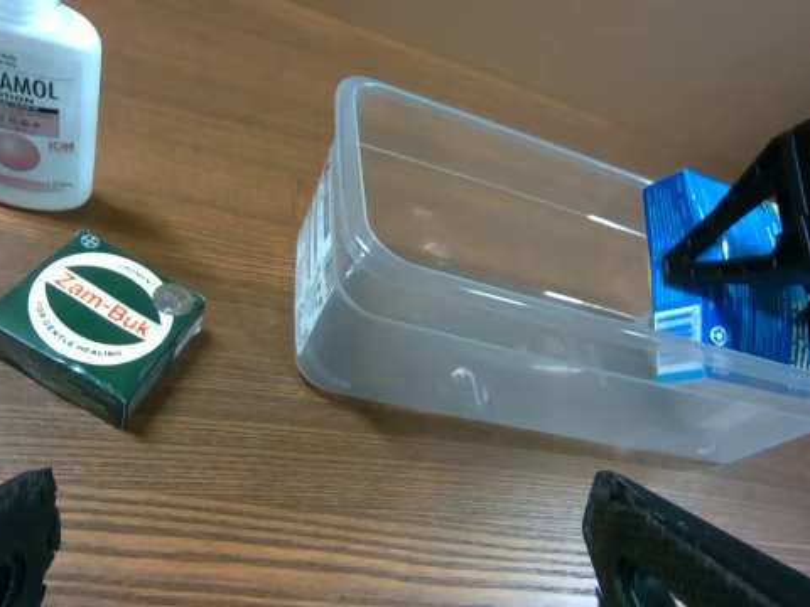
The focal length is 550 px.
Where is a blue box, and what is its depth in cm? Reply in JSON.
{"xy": [746, 319], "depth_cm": 28.1}
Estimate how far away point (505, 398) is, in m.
0.270
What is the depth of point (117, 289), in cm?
23.0
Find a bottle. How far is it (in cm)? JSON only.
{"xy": [17, 48], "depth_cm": 20.7}
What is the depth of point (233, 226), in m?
0.317
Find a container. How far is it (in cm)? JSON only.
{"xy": [471, 309], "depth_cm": 21.0}
